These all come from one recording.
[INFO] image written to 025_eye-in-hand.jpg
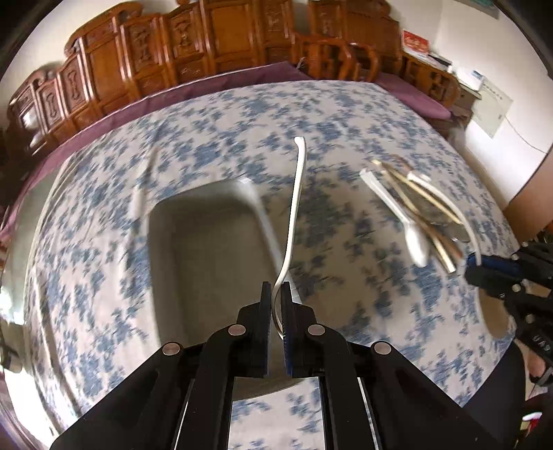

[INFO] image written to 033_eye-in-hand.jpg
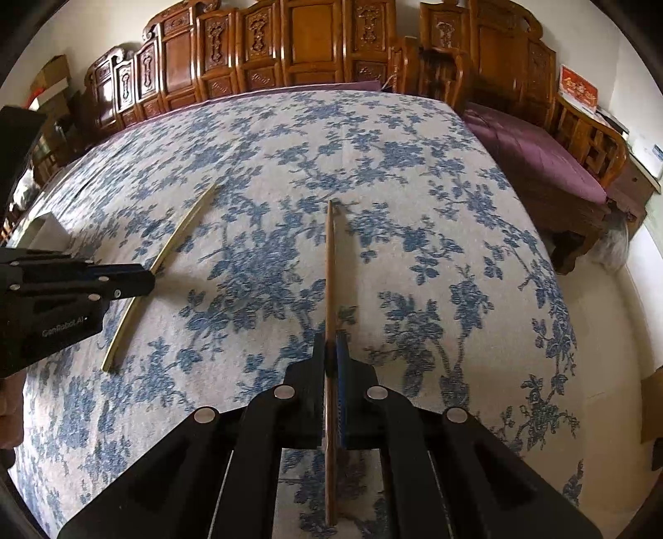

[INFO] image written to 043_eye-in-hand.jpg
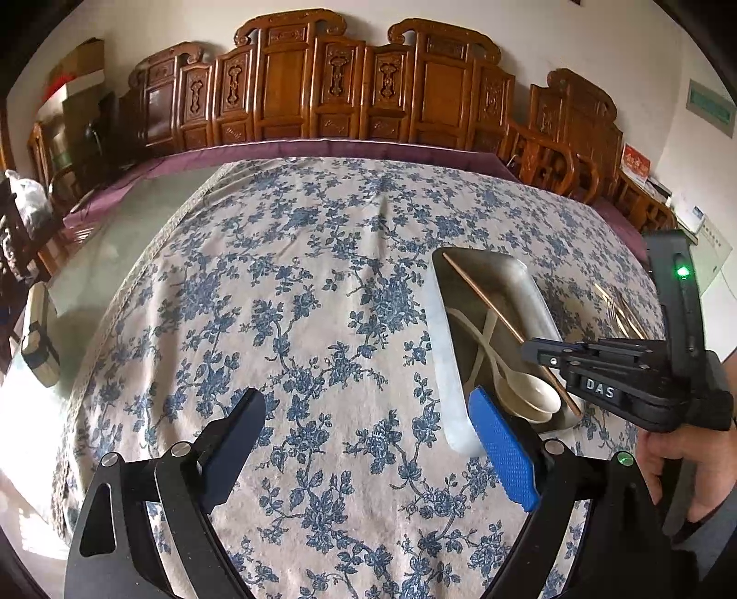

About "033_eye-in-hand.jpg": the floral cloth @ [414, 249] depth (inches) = 7
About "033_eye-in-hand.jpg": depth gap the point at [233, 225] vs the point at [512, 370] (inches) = 3
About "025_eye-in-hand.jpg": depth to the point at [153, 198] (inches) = 11
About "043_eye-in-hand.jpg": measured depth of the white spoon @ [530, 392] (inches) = 9
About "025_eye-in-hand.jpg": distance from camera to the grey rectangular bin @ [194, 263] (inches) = 9
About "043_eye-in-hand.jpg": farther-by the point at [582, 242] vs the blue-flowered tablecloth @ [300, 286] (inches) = 6
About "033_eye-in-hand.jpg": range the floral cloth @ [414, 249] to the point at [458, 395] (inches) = 4
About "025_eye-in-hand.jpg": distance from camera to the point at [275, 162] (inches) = 12
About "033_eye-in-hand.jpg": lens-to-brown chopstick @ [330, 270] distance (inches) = 6
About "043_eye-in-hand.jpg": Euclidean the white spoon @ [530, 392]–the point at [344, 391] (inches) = 7
